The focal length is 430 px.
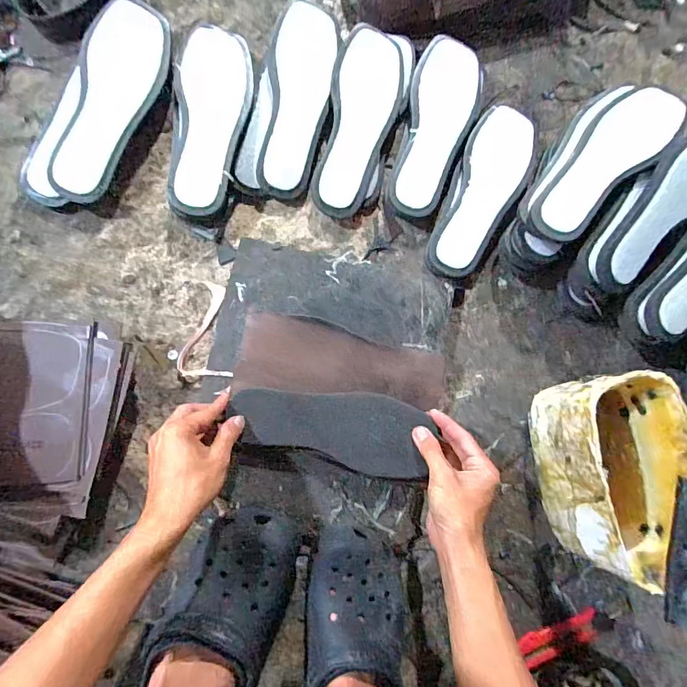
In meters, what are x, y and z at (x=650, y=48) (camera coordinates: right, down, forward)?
(0.471, -0.452, 0.654)

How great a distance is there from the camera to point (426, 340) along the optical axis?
524 millimetres

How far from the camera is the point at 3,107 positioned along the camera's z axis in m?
0.536

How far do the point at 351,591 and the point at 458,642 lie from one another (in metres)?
0.117

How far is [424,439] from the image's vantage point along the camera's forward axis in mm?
467

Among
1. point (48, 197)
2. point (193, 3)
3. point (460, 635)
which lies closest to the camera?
point (460, 635)

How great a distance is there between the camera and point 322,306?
52.2 centimetres

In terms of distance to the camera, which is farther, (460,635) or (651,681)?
(651,681)

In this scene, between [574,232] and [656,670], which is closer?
[574,232]

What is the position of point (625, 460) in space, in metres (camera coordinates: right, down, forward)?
(0.331, 0.137, 0.501)

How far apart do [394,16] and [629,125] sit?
341 mm

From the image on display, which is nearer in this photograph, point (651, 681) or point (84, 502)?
point (84, 502)

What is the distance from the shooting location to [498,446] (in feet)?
1.754

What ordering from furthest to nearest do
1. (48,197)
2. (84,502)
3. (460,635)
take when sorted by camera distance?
(48,197) → (84,502) → (460,635)

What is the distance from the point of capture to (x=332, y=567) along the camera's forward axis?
453 millimetres

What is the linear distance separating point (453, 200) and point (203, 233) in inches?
12.49

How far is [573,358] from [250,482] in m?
0.442

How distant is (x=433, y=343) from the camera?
52.5 centimetres

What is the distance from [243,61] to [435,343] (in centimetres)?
41.8

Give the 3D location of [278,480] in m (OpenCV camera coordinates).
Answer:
(-0.075, 0.158, 0.492)

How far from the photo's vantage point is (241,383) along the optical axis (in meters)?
0.487

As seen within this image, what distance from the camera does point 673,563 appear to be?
1.308ft

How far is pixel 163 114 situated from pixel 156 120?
0.039ft
